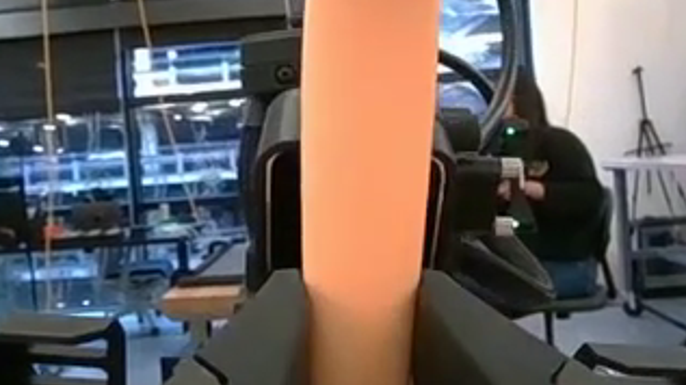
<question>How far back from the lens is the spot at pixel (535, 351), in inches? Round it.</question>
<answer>3 inches</answer>
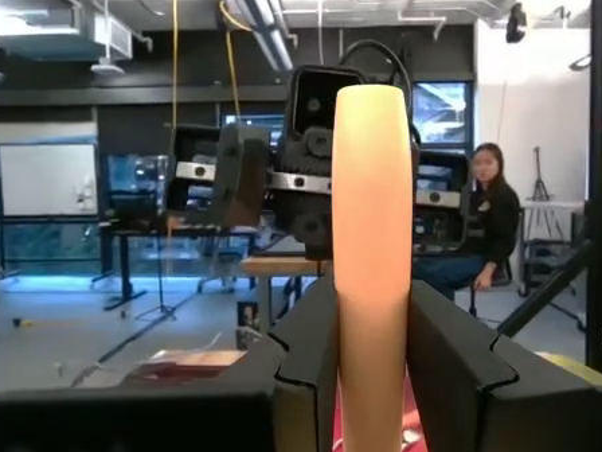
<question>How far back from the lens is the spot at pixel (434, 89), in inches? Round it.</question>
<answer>184 inches</answer>
